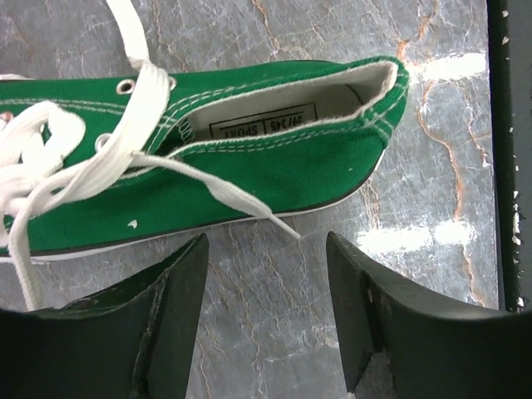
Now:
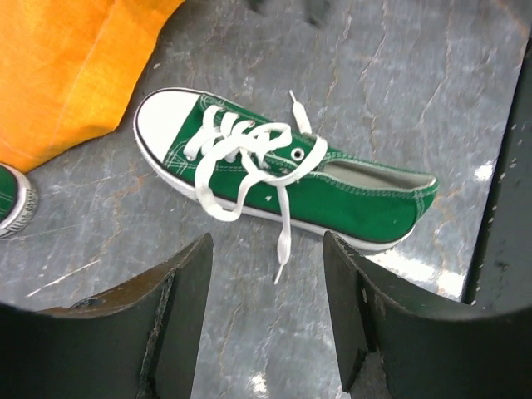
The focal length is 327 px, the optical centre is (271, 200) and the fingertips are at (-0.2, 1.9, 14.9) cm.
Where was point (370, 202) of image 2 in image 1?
[291, 154]
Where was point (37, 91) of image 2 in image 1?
out of view
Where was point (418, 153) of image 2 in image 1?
out of view
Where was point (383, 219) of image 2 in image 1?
[329, 174]
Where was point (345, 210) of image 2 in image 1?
[260, 184]
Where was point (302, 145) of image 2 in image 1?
[106, 121]
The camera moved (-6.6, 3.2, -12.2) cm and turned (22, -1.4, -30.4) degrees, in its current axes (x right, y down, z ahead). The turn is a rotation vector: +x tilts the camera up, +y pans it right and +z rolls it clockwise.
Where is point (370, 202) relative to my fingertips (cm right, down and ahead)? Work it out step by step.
Same point in image 1: (291, 154)
Lens distortion: small
Without the rotation = (291, 154) rotated by (-22, 1.4, 30.4) degrees = (287, 295)
Shift in y = 295 - 202 = 93 px
Pixels from centre = 295 - 200 = 95 px
Depth = (focal length * move down - pixels from centre * move ahead) / shift = (327 * 3.2 - 95 * (-12.2)) / 93 = (1046.4 - (-1159)) / 93 = 2205.4 / 93 = 23.7 cm
Right of the camera = (x - centre x) * depth / focal length = (370 - 271) * 23.7 / 327 = 7.2 cm
Down from the camera = (y - centre y) * depth / focal length = (202 - 200) * 23.7 / 327 = 0.1 cm
Offset = (right, down, depth) - fingertips = (7.2, 0.1, 23.7) - (-0.2, 1.9, 14.9) = (7.4, -1.8, 8.8) cm
Would closing now pinch that exact spot? no
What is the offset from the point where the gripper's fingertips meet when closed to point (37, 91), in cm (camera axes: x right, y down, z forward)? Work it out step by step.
Same point in image 1: out of view, so can't triangulate
Depth by eye ~ 27.7 cm
Right of the camera ~ -20.0 cm
Down from the camera ~ -9.4 cm
Offset = (right, down, depth) - fingertips = (-20.0, -9.4, 27.7) - (-0.2, 1.9, 14.9) = (-19.8, -11.3, 12.8) cm
Would closing now pinch that exact spot? no
